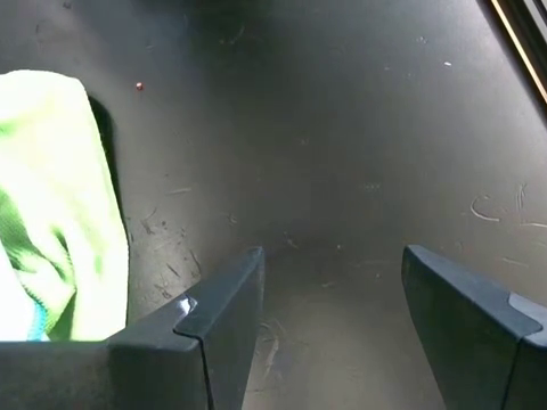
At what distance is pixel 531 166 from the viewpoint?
0.25m

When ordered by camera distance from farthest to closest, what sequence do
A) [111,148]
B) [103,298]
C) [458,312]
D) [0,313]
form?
[111,148] > [103,298] > [0,313] > [458,312]

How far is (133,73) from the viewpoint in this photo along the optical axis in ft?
0.82

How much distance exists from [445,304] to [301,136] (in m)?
0.18

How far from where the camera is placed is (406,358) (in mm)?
228

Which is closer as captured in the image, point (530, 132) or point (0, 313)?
point (0, 313)

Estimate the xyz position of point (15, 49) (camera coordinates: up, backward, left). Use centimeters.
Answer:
(9.9, -25.0, 16.3)

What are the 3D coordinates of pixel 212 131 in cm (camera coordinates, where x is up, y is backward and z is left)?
(4.8, -24.5, 3.9)

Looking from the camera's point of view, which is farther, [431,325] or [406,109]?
[406,109]

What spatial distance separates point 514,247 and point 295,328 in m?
0.16

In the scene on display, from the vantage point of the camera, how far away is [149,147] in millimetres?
243

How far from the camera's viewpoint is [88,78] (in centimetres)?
24.8

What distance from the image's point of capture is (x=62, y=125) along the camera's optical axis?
0.23 metres

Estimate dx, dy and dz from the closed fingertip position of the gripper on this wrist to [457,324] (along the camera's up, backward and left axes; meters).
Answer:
(-0.006, 0.035, -0.017)

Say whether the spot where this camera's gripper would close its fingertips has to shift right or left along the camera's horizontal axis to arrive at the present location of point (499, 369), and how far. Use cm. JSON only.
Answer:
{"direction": "right", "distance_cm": 1.8}

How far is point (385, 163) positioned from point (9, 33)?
256 millimetres

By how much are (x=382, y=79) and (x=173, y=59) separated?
5.57 inches

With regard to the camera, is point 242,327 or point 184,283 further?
point 184,283

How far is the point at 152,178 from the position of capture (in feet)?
0.79

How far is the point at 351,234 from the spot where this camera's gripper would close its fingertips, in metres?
0.13

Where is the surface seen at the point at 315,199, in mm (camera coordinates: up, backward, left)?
(3, -241, -28)

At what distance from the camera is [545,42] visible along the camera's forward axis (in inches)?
9.71

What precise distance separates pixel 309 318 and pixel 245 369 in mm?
151

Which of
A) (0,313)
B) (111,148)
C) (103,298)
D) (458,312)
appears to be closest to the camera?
(458,312)

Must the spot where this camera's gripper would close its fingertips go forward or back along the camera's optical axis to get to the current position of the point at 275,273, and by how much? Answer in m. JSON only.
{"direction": "forward", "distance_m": 0.126}

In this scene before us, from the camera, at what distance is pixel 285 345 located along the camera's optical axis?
228 millimetres

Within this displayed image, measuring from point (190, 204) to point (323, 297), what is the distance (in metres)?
0.10
